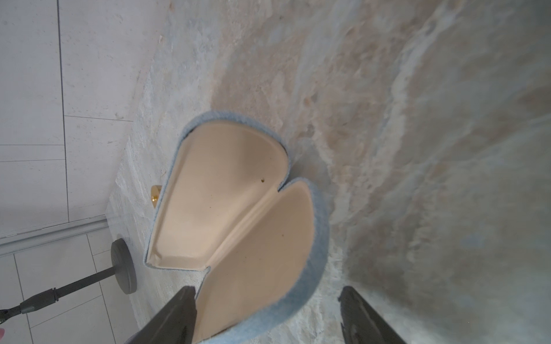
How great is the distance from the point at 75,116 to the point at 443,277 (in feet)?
1.26

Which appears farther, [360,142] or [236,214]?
[236,214]

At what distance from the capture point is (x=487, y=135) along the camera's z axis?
0.230 ft

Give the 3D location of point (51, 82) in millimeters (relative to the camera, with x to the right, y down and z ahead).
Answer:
(-241, -90, 203)

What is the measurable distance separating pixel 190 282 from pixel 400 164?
25.7 centimetres

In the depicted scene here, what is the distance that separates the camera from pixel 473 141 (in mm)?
72

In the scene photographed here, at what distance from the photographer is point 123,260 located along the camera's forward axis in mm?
404

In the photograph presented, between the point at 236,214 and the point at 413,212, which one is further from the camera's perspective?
the point at 236,214

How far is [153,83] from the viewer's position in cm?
23.2

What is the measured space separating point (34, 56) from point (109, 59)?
0.06 metres

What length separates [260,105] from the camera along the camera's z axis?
0.13m

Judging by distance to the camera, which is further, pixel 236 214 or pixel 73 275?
pixel 73 275

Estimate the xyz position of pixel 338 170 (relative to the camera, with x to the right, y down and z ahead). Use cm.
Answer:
(3.3, -0.1, 10.5)

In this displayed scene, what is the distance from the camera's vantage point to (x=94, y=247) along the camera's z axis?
52.2cm

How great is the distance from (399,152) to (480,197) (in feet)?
0.10

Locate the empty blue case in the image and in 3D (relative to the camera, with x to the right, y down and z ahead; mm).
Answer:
[237,194], at (-27, 15, 135)

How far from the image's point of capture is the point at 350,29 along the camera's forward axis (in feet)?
0.31

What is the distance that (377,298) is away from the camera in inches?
3.89
